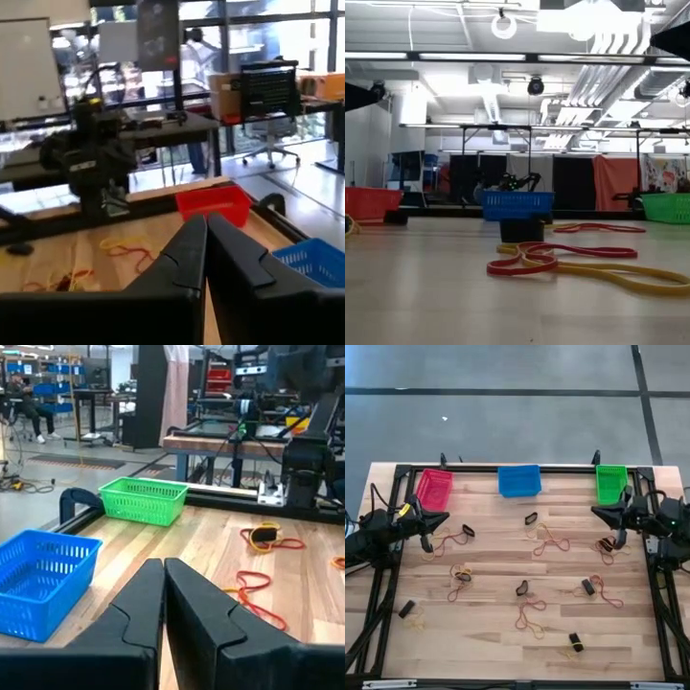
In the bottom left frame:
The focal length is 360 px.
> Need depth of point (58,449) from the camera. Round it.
approximately 5.4 m
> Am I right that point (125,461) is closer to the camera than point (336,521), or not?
no
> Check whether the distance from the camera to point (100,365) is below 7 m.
yes
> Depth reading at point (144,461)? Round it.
approximately 5.0 m
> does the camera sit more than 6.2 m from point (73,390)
no
